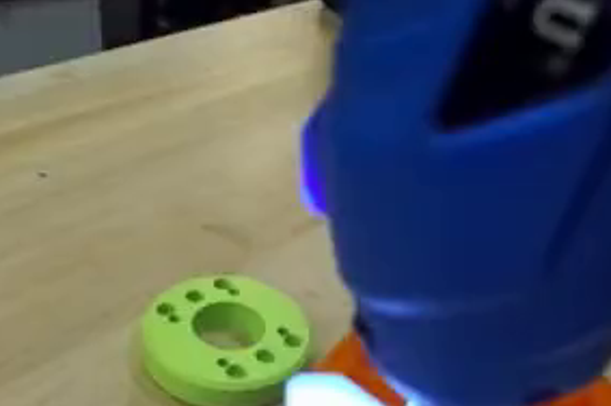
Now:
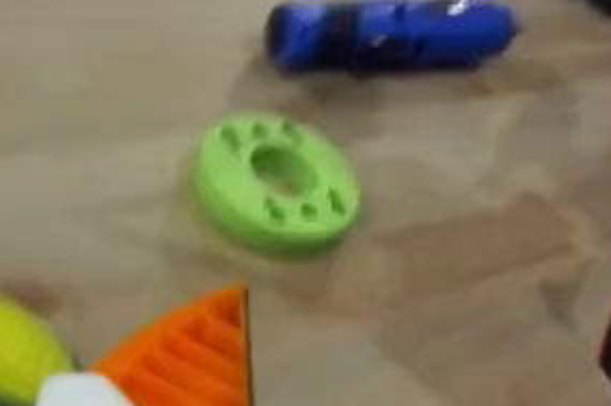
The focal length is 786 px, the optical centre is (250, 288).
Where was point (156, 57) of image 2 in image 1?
[80, 260]
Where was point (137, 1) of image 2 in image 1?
[48, 215]
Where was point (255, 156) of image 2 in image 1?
[197, 321]
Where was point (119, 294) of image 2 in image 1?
out of view
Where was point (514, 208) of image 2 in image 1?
hidden
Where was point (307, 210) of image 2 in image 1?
[262, 354]
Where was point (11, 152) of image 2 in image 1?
out of view
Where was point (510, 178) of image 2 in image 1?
hidden
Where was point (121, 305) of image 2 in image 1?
out of view
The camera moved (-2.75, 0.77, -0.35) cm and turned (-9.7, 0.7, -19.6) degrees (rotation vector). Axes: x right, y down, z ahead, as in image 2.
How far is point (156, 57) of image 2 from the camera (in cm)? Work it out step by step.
Same point in image 1: (80, 260)
Lens distortion: small
With the camera's turn undone = (80, 260) rotated by (9.7, -0.7, 19.6) degrees = (108, 68)
Parallax in x = 108 - 156 = -48 px
Pixels from centre = 108 - 250 = -142 px
Depth = (focal length * move right - pixels from centre * move ahead) / parallax = (786 * (-2.75) - (-142) * (-0.35)) / (-48) = (-2161.5 - 49.7) / (-48) = -2211.2 / (-48) = 46.1 cm
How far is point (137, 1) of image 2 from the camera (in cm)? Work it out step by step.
Same point in image 1: (48, 215)
Lens distortion: small
With the camera's turn undone = (48, 215) rotated by (9.7, -0.7, 19.6) degrees = (91, 11)
Parallax in x = 91 - 137 = -46 px
Pixels from centre = 91 - 250 = -159 px
Depth = (focal length * move right - pixels from centre * move ahead) / parallax = (786 * (-2.75) - (-159) * (-0.35)) / (-46) = (-2161.5 - 55.65) / (-46) = -2217.15 / (-46) = 48.2 cm
